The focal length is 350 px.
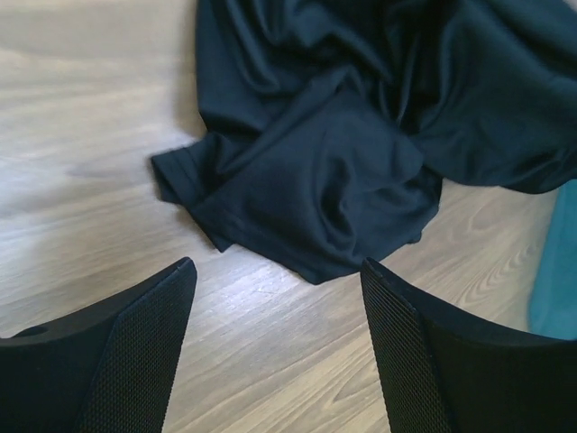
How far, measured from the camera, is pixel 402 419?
0.10 metres

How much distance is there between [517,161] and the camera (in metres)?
0.27

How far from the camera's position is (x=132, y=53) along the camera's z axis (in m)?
0.19

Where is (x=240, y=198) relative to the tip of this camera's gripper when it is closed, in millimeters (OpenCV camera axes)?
(-22, -32, 50)

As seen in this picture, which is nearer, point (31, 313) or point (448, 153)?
point (31, 313)

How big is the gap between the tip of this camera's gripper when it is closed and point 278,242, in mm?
76

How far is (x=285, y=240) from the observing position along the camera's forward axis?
22.4 centimetres

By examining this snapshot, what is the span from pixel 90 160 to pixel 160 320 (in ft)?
0.38

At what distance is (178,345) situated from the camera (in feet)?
0.42

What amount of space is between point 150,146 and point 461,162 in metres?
0.22

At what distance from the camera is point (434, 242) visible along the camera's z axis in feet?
1.08

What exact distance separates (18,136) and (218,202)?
101 millimetres

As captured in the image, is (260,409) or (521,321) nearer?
(260,409)

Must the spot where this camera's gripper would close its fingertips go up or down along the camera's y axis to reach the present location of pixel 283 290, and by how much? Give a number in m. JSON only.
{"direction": "down", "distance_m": 0.030}

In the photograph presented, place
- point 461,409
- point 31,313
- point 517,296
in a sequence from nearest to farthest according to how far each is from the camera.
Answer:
point 461,409 < point 31,313 < point 517,296

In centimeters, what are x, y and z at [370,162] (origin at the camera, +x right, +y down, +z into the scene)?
(5.0, -3.6, 22.2)

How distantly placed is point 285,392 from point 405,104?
0.22 meters

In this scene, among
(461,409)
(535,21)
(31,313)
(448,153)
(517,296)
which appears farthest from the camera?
(517,296)

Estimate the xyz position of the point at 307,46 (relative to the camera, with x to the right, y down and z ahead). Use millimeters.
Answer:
(11, -108, 217)

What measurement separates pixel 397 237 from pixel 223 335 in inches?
5.61

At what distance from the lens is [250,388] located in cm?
23.6

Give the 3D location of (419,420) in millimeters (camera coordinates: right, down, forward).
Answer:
(31, 47, 83)

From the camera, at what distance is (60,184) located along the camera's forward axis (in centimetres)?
17.8

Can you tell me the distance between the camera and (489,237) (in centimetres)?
37.6

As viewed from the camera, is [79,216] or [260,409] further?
[260,409]

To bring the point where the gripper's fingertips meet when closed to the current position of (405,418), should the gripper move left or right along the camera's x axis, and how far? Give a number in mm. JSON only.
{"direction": "right", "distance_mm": 37}

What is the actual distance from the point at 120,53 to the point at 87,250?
0.11 metres
